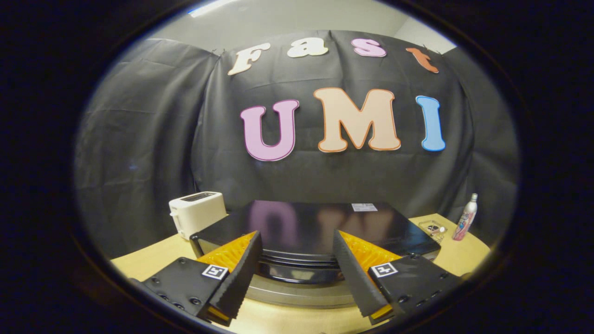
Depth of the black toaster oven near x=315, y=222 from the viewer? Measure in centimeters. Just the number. 23.4
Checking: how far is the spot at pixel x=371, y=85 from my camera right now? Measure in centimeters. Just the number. 51.5
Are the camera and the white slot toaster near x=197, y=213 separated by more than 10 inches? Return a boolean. true
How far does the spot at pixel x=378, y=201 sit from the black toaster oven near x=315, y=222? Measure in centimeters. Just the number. 46.2
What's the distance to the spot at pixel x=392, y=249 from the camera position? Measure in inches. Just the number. 5.2
